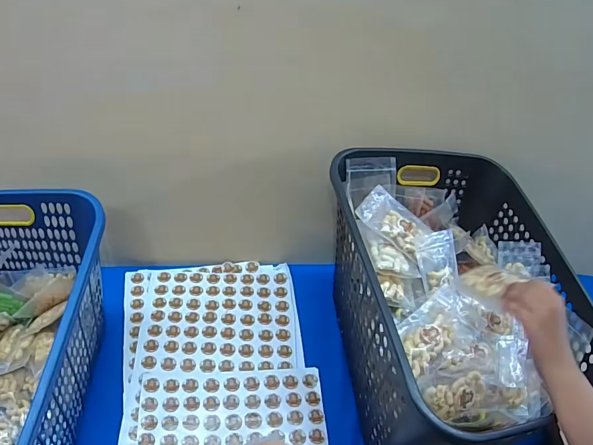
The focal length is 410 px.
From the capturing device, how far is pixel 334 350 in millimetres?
830

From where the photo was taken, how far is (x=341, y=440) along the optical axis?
68.2 centimetres

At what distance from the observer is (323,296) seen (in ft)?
3.067

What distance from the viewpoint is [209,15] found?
0.721 meters

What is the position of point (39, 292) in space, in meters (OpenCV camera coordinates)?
(-0.483, 0.125, 0.660)

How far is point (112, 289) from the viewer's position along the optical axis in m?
0.869

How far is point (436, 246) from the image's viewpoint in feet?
2.261

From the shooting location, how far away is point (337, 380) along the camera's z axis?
2.551 feet

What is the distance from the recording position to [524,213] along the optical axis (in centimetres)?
77.7

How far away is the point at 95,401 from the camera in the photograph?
2.137 ft

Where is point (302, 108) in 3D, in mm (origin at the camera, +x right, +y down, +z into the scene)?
(20, -226, 799)

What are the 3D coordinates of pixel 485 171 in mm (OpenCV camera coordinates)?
(429, -123, 846)
